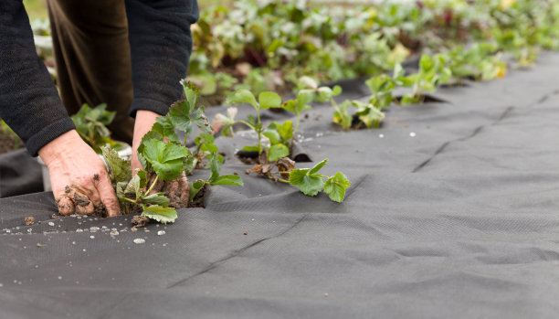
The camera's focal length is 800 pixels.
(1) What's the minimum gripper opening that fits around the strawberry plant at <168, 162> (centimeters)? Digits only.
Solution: 19.0
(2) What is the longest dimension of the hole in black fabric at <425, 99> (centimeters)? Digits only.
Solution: 15.4
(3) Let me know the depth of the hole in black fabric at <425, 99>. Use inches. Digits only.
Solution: 94.4
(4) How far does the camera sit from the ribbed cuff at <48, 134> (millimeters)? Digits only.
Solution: 1391
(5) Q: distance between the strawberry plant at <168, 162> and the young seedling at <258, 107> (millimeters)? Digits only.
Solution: 351
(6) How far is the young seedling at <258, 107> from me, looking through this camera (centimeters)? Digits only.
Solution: 166.8
